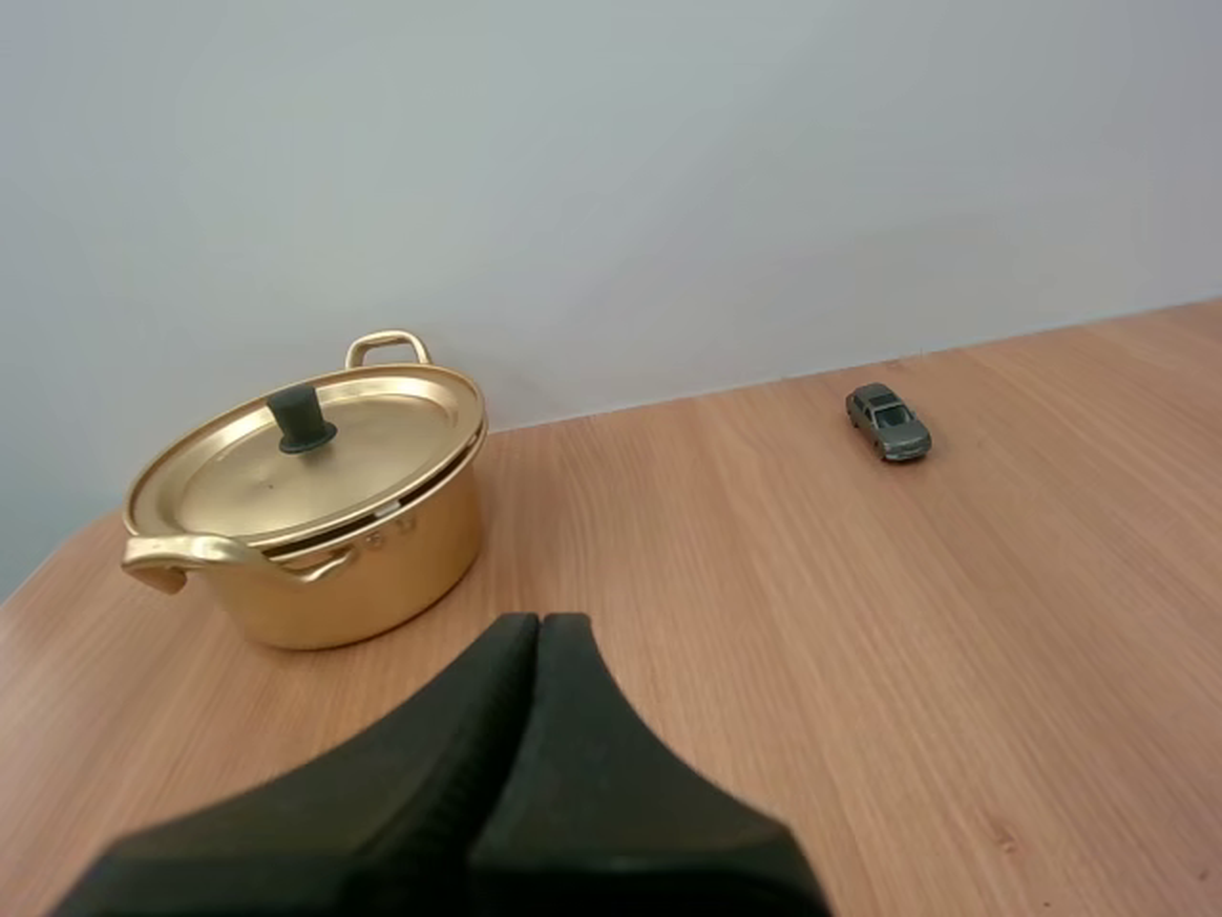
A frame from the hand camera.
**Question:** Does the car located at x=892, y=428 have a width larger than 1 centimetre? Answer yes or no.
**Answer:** Yes

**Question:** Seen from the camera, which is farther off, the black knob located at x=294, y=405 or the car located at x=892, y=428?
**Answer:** The car

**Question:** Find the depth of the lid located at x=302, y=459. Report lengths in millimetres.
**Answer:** 343 millimetres

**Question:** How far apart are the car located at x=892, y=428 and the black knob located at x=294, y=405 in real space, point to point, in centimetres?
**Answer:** 30.0 centimetres

